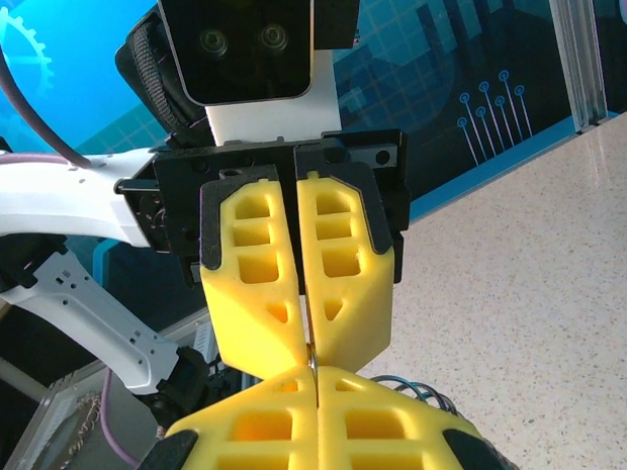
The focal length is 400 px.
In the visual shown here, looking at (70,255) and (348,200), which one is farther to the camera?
(70,255)

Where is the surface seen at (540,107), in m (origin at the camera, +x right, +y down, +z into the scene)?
(0.415, -0.233, 0.721)

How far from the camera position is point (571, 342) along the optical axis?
0.417 meters

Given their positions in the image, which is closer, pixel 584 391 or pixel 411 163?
pixel 584 391

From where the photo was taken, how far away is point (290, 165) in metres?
0.147

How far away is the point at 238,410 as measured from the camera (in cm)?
7.0

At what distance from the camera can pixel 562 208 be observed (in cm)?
56.2

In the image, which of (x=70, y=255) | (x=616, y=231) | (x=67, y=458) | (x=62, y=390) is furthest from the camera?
(x=62, y=390)

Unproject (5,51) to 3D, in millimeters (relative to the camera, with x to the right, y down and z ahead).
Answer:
(-463, -277, 592)

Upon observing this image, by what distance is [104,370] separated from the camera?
0.892 m

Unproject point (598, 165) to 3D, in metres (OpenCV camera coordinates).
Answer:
(0.430, -0.105, 0.593)

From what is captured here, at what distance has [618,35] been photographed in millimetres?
599

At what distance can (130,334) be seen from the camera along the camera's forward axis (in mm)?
458

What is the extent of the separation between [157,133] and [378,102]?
1.261 feet

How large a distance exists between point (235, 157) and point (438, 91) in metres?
0.637

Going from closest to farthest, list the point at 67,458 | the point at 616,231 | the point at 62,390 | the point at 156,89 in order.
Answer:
the point at 156,89
the point at 616,231
the point at 67,458
the point at 62,390

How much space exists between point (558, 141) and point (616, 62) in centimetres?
13.7

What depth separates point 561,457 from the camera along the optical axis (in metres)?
0.346

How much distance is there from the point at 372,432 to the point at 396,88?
68.4 cm

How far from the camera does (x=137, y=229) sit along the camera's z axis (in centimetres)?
27.1

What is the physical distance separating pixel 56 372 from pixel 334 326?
1147 millimetres

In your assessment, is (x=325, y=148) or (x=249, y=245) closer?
(x=249, y=245)

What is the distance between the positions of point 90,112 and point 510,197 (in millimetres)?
699
